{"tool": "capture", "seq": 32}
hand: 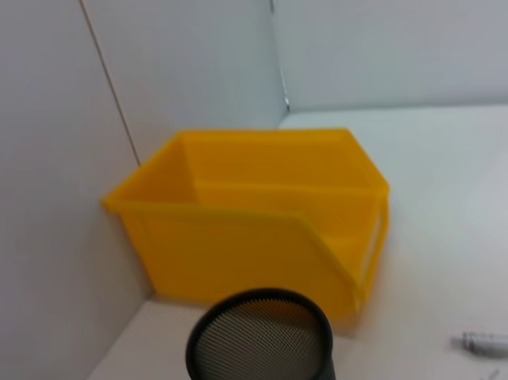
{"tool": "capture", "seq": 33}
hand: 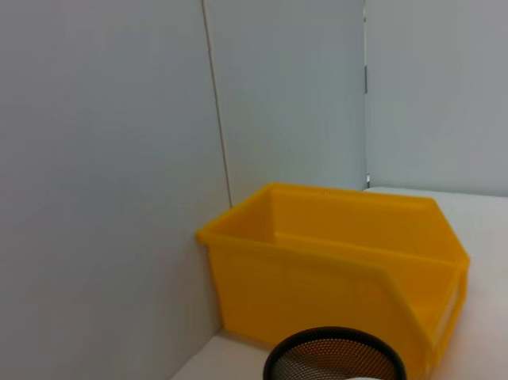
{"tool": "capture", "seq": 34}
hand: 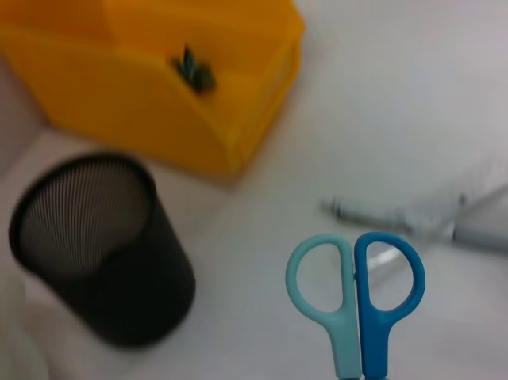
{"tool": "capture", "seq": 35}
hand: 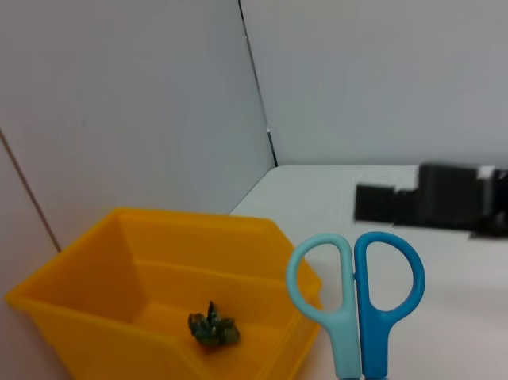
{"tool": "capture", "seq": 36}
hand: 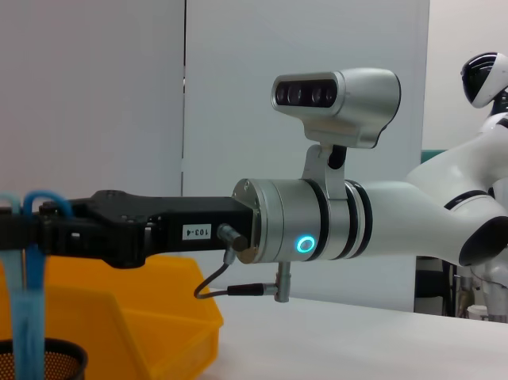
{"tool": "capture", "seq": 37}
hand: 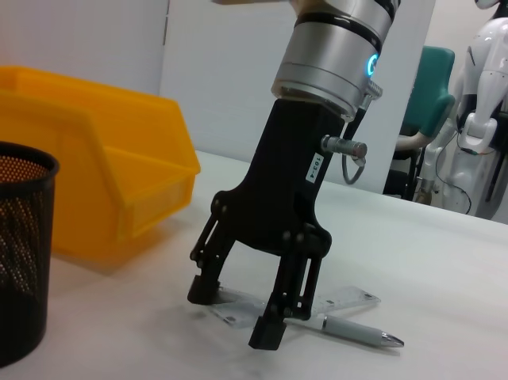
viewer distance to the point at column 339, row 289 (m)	0.412
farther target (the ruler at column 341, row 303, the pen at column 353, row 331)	ruler
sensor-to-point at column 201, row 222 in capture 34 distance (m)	0.379
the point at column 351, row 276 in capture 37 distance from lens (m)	0.441
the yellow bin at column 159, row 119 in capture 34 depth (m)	0.353
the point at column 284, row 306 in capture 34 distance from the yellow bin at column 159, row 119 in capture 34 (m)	0.161
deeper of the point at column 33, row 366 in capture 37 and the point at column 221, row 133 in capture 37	point at column 221, row 133 in capture 37
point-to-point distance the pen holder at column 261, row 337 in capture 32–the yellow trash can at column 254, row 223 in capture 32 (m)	0.083
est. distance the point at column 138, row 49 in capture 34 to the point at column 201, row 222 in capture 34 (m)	0.213
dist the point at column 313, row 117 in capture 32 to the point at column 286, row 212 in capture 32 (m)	0.461
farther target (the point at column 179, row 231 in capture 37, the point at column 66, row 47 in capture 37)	point at column 66, row 47 in capture 37
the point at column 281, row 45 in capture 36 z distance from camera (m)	0.783
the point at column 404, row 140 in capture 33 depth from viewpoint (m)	0.785
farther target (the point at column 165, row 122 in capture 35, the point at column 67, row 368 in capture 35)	point at column 165, row 122 in capture 35
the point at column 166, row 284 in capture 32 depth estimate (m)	0.455
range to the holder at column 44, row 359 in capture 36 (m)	0.301
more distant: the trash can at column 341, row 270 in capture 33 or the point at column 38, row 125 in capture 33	trash can at column 341, row 270 in capture 33
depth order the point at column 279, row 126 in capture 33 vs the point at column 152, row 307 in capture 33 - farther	point at column 279, row 126 in capture 33
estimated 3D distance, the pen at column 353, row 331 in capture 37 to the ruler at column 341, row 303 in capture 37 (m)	0.053
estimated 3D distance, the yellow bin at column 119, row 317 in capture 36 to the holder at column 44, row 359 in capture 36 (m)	0.072
